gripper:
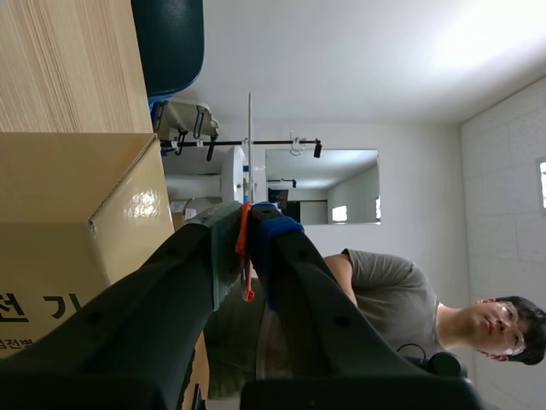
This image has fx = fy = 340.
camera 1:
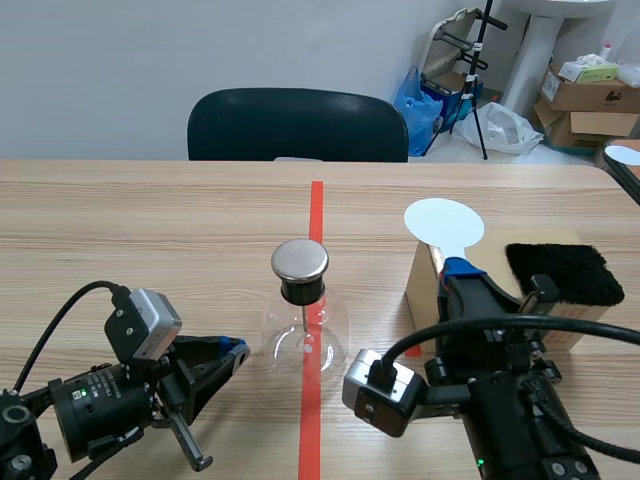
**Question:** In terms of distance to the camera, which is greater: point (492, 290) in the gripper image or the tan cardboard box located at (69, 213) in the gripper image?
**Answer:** point (492, 290) in the gripper image

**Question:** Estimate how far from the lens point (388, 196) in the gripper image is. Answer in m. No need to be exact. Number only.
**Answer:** 2.5

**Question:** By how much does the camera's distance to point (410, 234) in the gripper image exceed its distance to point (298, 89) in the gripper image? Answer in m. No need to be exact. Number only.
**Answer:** 0.5

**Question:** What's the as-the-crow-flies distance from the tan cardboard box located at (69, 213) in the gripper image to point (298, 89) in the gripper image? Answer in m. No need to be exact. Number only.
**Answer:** 2.0

